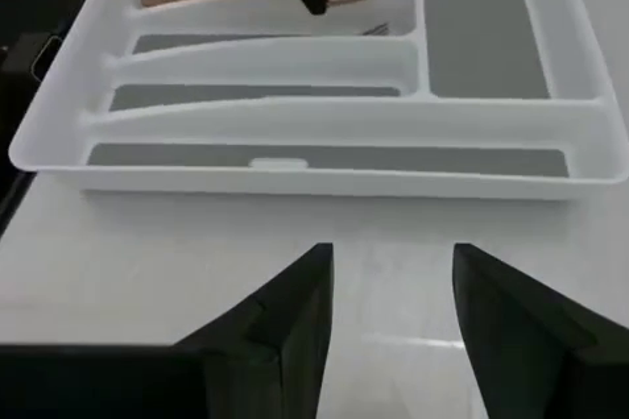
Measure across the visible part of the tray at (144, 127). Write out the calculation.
Actual span ≈ 38.7 cm
Edge pixels: (49, 71), (607, 71)
Apparent span = 607 - 49 = 558 px
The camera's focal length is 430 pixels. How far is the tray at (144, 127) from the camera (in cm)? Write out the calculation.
Depth = focal length × actual span / apparent span = 430 × 38.7 / 558 = 29.8 cm
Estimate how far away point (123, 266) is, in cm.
27.9
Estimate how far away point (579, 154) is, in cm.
30.1
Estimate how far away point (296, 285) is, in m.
0.079
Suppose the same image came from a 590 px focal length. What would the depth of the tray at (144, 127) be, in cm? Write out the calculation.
Depth = focal length × actual span / apparent span = 590 × 38.7 / 558 = 40.9 cm
